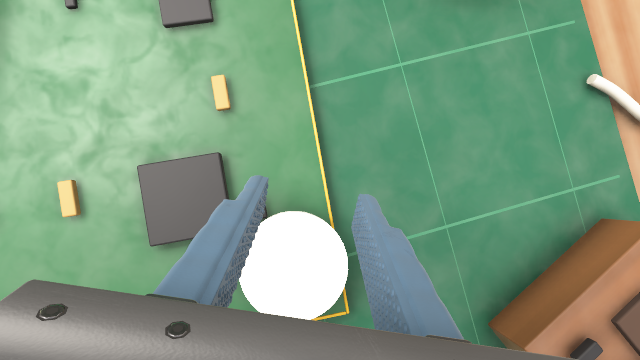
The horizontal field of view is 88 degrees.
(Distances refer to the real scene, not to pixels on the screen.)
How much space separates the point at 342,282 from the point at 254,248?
86 mm

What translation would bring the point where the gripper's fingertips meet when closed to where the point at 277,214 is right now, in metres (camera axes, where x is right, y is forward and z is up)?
(-0.034, 0.099, -0.017)

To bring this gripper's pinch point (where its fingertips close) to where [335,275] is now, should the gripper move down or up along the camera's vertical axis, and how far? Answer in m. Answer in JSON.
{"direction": "down", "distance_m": 0.073}

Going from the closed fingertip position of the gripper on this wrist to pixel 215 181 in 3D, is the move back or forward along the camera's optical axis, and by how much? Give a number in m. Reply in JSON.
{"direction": "forward", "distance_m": 0.118}

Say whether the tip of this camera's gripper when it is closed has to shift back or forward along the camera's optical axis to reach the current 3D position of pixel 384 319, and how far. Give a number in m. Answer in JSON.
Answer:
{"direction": "back", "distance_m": 0.089}

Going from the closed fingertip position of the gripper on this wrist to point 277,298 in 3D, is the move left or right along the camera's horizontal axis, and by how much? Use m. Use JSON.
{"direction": "left", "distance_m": 0.033}

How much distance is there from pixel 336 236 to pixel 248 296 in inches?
3.77

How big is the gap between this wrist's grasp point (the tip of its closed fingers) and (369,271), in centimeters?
7.1

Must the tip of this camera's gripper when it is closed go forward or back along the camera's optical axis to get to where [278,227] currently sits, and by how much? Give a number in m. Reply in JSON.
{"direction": "forward", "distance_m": 0.095}

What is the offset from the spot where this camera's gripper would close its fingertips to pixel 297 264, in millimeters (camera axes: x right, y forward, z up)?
(-15, 95, -63)

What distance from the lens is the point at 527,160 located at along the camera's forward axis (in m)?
0.37

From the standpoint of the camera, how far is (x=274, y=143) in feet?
1.12

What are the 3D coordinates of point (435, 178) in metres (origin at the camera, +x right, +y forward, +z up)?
(0.127, 0.365, 0.002)

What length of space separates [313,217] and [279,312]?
0.09m

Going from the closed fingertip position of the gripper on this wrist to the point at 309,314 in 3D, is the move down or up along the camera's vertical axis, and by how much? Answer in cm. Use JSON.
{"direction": "down", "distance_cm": 10.8}

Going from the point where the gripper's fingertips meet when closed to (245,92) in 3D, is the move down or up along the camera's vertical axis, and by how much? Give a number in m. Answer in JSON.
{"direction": "up", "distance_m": 0.105}

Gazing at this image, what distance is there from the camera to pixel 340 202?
0.36 m

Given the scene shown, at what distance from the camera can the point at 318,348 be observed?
0.07 metres

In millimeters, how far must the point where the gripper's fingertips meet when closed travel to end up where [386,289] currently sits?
96

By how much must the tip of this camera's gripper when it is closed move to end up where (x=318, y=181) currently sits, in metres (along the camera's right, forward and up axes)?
(0.004, 0.137, 0.013)
